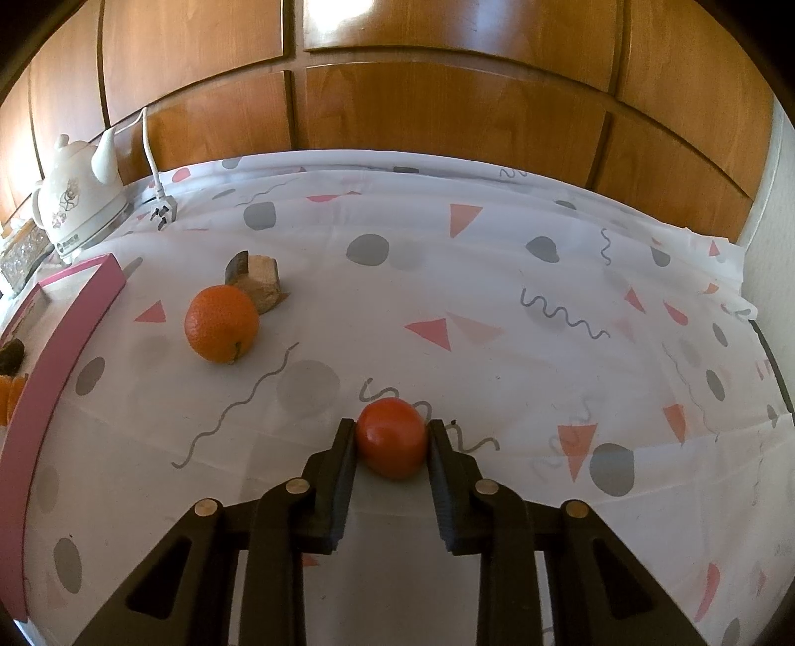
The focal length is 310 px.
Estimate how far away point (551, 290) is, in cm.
18.9
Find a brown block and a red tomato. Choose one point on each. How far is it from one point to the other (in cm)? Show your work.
Brown block: at (259, 283), depth ≈ 15.3 cm
Red tomato: at (392, 438), depth ≈ 10.1 cm
Difference across the image ≈ 9.7 cm
Depth difference = 15.3 - 10.1 = 5.2 cm
Straight-line distance = √(difference across the image² + depth difference²) = √(9.7² + 5.2²) = 11.0 cm
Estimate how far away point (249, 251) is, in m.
0.203
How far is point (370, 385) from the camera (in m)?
0.142
